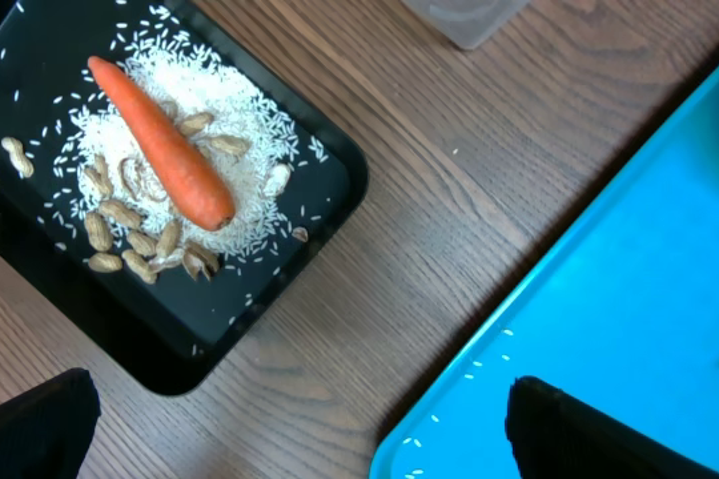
**Question:** With 3 inches more along my pointing direction, would I still be short of the carrot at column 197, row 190?
**Answer:** Yes.

**Question:** Which way should the end effector shift to line up with the teal tray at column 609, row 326, left or right?
**Answer:** Right.

**Question:** Would the gripper have to move left or right to meet the carrot?
**Answer:** Left.

**Question:** Is the teal tray still farther away than 3.6 inches along the line the tool tip is pointing?
**Answer:** Yes.

